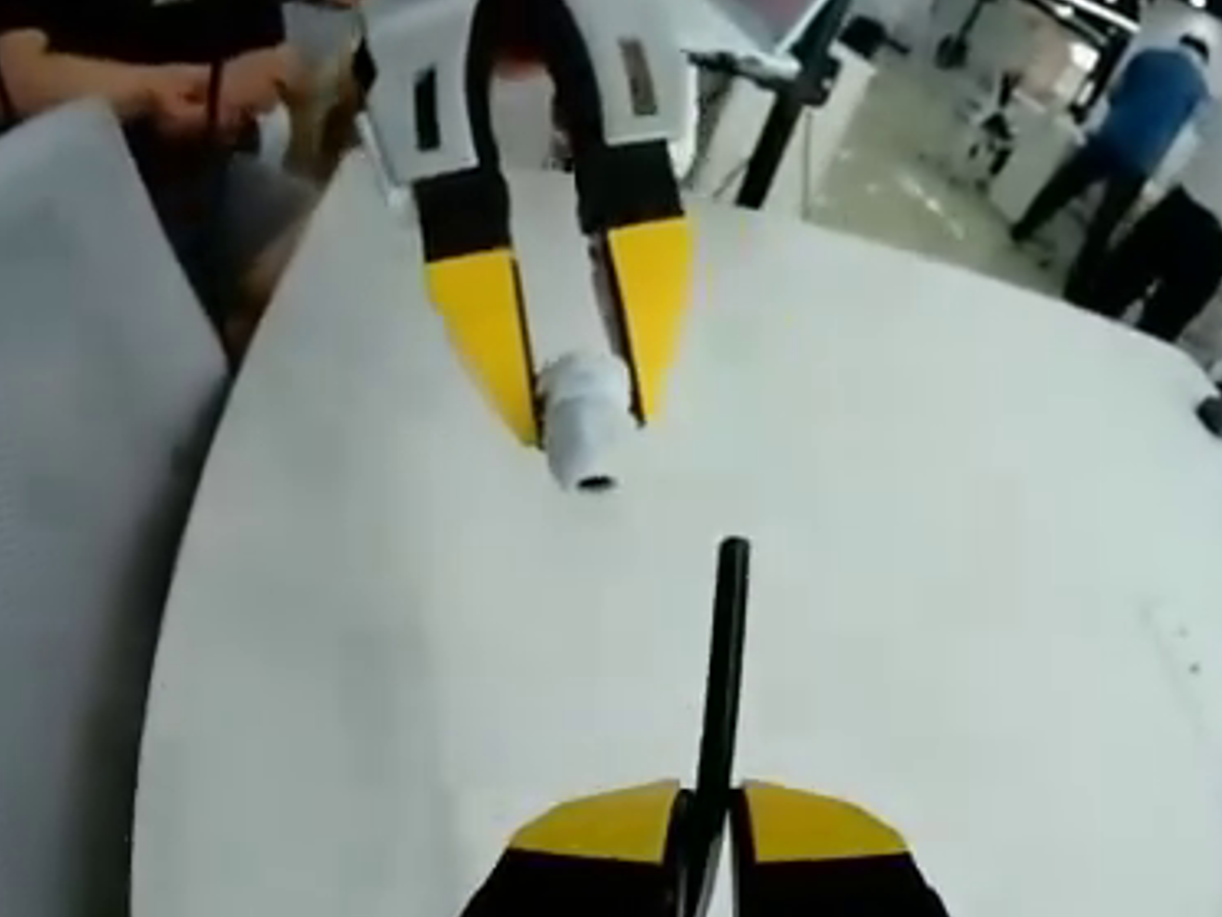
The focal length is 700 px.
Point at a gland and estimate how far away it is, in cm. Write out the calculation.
Location: (579, 428)
Edge pixels: (581, 350), (590, 491)
Apparent size = √((590 - 581)² + (491 - 350)²) = 141 px
Actual size ≈ 3.2 cm
Distance from the camera = focal length · actual size / apparent size = 700 · 3.2 / 141 = 15.9 cm
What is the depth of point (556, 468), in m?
0.148
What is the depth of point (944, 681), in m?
0.318
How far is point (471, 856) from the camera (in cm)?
20.0
